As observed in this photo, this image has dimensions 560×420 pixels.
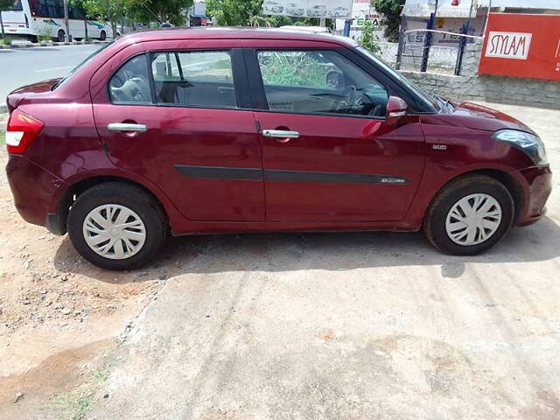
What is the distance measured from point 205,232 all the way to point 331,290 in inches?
41.3

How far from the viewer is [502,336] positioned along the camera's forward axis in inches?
114

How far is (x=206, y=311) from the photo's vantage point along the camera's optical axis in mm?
3125

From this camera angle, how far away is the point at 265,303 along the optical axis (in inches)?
127

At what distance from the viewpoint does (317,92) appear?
367 cm

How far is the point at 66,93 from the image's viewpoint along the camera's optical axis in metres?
3.32

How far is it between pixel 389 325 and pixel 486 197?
140cm

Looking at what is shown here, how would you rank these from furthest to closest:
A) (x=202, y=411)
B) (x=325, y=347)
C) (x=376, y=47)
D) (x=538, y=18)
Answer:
(x=376, y=47) > (x=538, y=18) > (x=325, y=347) > (x=202, y=411)

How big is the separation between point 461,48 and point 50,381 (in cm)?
1149

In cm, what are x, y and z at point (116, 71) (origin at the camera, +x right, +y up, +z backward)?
(-114, 96, -333)

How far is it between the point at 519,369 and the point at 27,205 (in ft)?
11.0

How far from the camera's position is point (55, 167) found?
10.9 ft

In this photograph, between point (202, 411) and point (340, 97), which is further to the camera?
point (340, 97)

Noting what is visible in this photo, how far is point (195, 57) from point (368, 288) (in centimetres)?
207

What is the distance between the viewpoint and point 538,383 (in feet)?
8.33

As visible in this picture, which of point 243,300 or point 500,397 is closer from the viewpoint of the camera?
point 500,397

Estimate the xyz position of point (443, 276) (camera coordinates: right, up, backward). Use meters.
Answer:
(1.22, -0.49, -3.57)

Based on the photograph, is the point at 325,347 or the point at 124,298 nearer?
the point at 325,347

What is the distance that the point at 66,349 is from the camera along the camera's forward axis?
9.21 ft

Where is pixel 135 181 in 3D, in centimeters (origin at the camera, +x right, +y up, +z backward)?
(-103, 20, -342)

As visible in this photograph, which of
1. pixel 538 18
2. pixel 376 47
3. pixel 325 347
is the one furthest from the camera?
pixel 376 47

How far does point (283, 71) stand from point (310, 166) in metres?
0.92

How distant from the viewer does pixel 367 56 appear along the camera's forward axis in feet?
11.6
